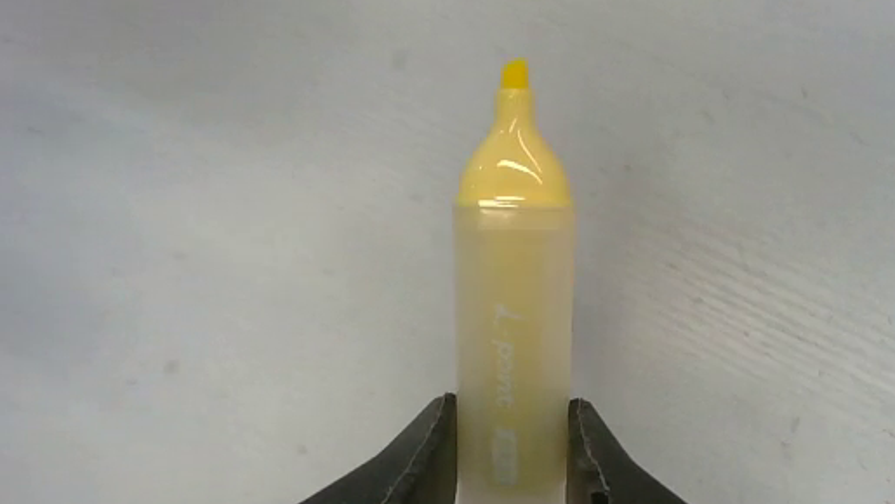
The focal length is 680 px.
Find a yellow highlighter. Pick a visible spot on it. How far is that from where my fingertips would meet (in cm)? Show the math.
Where the fingertips would meet: at (513, 417), depth ≈ 14.9 cm
Yellow highlighter: at (513, 214), depth ≈ 12.8 cm
Ahead = object depth − fingertip depth = 12.8 − 14.9 = -2.1 cm
Right of the fingertips ≈ 0.1 cm
Down from the fingertips ≈ -4.0 cm
Distance = √(ahead² + right² + down²) = √((-2.1)² + 0.1² + (-4.0)²) = 4.5 cm
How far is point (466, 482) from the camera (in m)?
0.14
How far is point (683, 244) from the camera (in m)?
0.24
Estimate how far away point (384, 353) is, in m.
0.26
